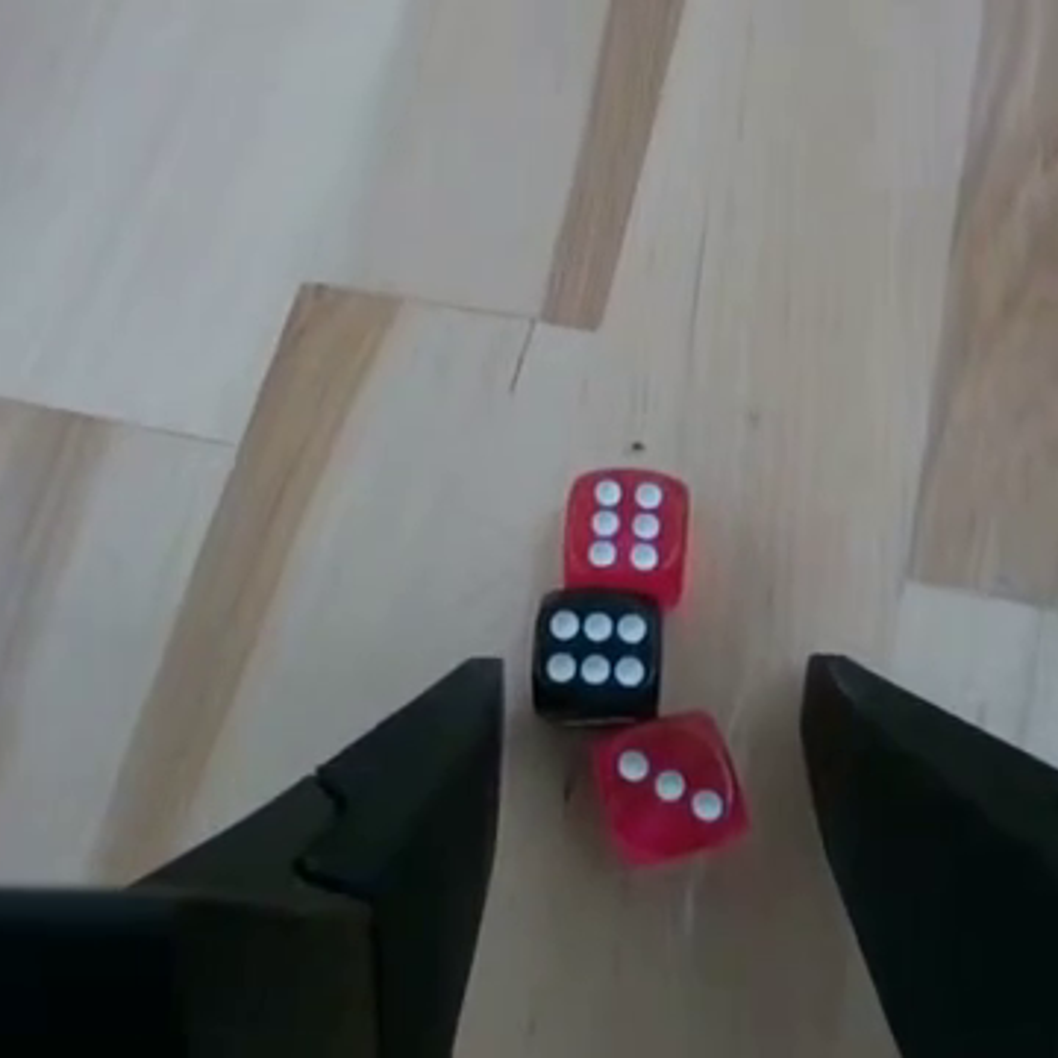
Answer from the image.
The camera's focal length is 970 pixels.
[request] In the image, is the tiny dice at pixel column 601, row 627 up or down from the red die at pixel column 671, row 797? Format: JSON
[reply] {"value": "up"}
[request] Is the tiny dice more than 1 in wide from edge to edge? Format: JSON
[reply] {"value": false}
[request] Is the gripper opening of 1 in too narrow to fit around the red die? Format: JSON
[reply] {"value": false}
